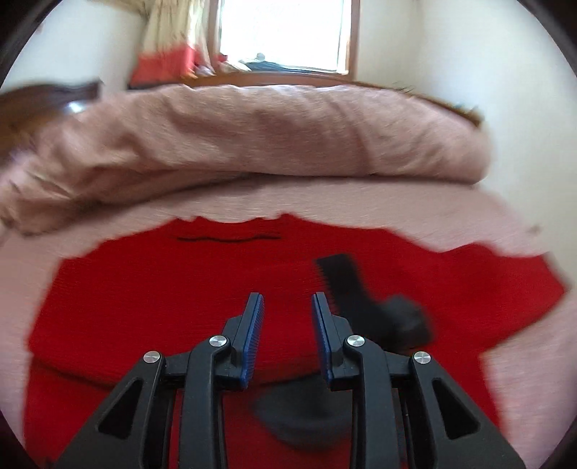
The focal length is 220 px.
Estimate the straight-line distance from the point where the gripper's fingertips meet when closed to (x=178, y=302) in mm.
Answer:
114

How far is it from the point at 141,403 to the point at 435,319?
21.7 cm

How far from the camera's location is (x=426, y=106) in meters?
0.538

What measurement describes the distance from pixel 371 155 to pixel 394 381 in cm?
41.2

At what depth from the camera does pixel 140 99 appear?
0.898 ft

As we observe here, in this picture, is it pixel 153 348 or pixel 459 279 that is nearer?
pixel 153 348

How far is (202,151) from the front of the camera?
12.06 inches

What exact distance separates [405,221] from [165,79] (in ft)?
7.838

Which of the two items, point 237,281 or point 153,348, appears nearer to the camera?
point 153,348

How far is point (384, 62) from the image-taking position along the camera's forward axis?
171.5 cm

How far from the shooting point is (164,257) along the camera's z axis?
8.65 inches

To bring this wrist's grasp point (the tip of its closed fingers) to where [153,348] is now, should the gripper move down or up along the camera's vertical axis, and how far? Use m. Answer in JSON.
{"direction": "down", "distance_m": 0.051}

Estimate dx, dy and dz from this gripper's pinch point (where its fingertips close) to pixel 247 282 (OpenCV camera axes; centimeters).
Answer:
(-3.9, 0.3, 7.2)

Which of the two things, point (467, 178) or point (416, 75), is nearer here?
point (467, 178)

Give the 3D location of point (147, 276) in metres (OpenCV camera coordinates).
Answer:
(-0.149, 0.036, 0.197)

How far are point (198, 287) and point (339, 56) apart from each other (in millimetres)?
2756

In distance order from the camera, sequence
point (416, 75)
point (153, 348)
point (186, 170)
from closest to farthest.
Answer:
point (153, 348) → point (186, 170) → point (416, 75)

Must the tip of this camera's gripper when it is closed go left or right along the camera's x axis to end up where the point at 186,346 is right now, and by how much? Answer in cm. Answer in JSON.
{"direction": "left", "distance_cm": 8.1}

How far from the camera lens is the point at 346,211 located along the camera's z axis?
0.318 m

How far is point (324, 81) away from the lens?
5.454 feet

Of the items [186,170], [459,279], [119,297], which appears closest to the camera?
[119,297]

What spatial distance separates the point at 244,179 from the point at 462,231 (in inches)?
15.68

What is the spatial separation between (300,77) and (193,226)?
203.3cm

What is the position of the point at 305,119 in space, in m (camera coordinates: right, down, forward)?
(0.026, -0.205, 0.330)

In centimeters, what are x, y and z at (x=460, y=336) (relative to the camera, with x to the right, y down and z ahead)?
(15.6, 8.6, 14.4)

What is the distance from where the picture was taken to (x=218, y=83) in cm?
157.8

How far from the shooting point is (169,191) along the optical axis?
340 mm
